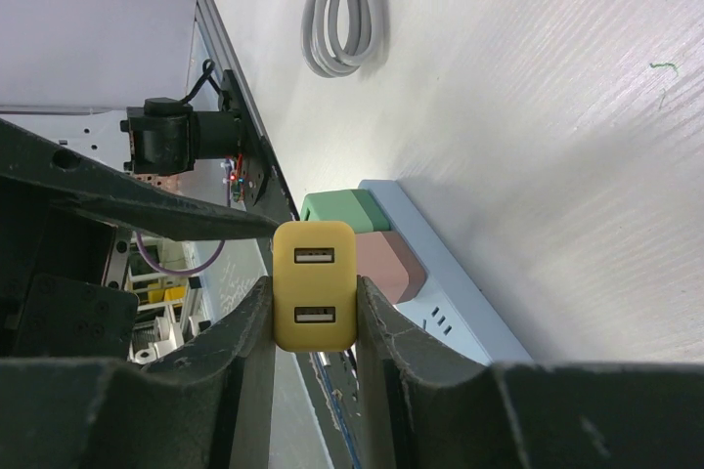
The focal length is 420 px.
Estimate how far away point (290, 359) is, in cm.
51.7
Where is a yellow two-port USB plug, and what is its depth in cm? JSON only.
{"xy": [316, 282], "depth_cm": 12.8}
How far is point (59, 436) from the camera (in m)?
0.031
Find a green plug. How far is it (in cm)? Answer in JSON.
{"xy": [343, 207], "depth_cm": 26.8}
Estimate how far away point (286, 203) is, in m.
0.477
